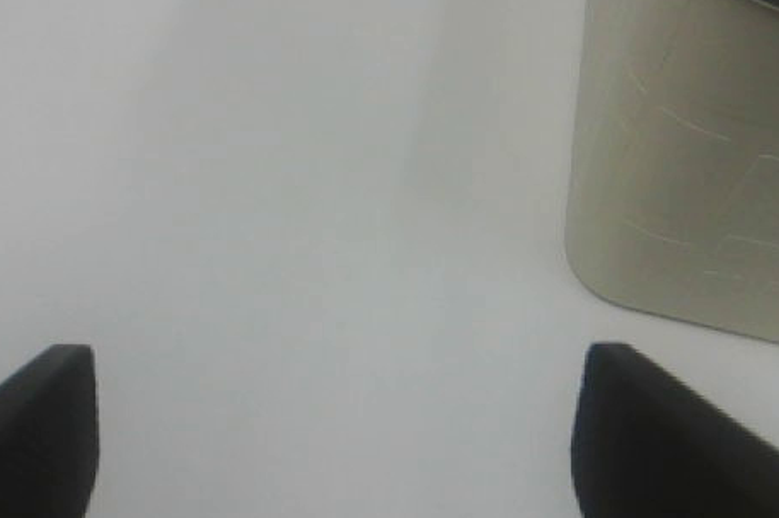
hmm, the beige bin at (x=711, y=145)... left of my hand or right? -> right
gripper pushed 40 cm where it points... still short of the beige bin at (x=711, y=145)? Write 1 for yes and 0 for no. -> 0
